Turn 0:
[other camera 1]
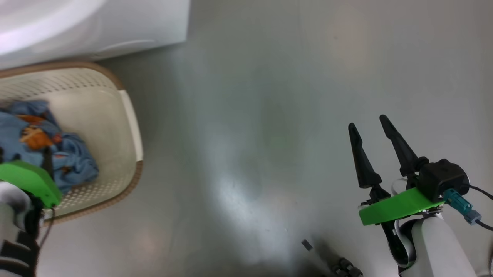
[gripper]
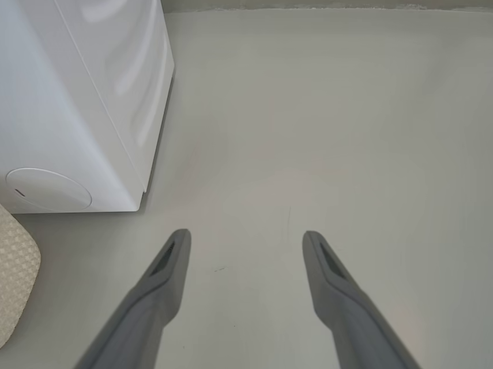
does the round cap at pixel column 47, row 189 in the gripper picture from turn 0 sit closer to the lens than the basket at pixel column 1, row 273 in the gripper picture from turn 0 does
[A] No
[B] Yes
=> A
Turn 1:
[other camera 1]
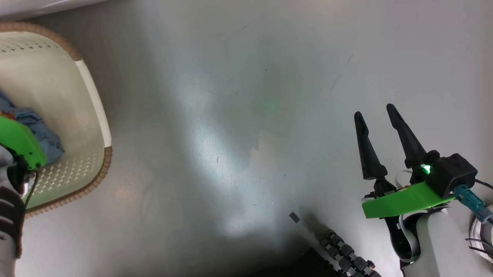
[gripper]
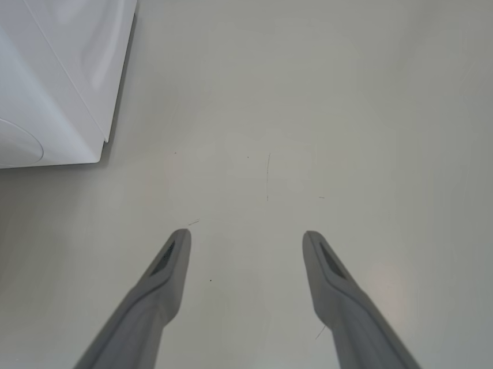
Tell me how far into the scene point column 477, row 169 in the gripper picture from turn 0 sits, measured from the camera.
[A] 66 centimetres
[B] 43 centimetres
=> B
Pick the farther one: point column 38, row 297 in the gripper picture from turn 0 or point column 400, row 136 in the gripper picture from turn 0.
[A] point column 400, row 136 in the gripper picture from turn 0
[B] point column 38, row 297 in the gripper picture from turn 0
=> A
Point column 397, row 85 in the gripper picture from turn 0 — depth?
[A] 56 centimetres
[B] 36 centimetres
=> A
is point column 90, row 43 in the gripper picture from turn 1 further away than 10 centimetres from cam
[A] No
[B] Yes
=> B
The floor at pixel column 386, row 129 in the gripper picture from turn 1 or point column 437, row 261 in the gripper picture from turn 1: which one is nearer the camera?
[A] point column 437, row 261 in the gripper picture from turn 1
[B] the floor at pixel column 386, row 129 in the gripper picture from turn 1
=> A
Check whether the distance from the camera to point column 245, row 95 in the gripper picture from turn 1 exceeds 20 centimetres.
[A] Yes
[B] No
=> A
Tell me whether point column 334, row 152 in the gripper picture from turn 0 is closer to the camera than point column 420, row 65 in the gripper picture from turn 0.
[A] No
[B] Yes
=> B
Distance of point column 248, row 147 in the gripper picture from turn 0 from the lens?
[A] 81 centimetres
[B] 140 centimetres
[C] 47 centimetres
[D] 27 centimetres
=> C
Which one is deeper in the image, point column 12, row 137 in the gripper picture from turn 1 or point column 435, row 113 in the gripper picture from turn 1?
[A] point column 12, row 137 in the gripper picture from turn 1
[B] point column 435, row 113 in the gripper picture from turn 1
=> B
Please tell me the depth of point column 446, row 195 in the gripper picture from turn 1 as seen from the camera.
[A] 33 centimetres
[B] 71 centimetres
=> A
